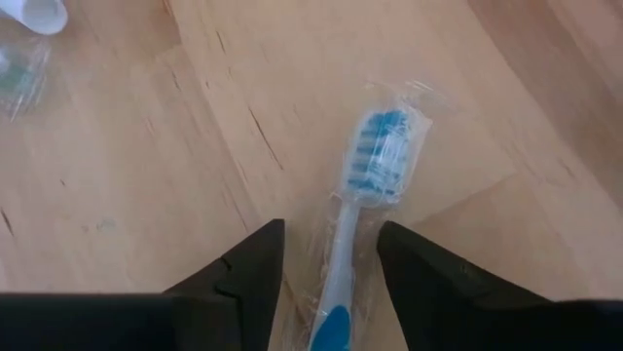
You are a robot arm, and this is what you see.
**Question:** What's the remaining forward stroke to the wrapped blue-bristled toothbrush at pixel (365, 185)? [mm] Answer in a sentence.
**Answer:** The forward offset of the wrapped blue-bristled toothbrush at pixel (365, 185) from the gripper's fingertips along the gripper's pointing direction is 8mm.

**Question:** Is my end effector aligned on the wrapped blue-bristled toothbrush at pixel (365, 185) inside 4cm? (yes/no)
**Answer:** Yes.

